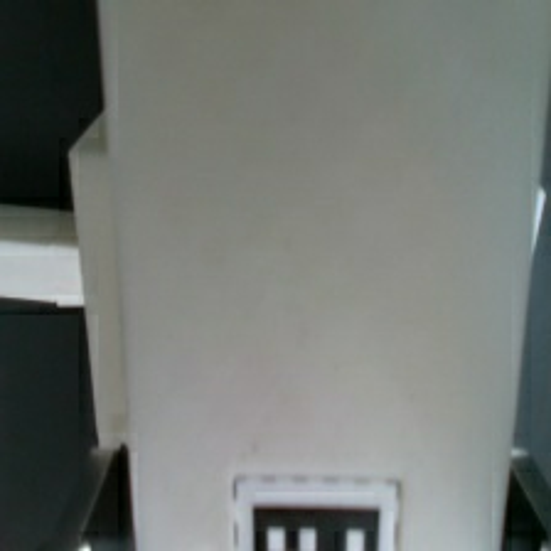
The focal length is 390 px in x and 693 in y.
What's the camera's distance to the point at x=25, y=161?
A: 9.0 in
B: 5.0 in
A
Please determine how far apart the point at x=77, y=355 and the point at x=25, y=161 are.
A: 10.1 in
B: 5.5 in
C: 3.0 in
C
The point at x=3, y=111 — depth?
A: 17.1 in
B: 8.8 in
B
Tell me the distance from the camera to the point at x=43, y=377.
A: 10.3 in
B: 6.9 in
A
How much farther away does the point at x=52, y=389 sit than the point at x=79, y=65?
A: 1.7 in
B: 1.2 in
A
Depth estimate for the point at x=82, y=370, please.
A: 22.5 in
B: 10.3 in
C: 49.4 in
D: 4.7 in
B
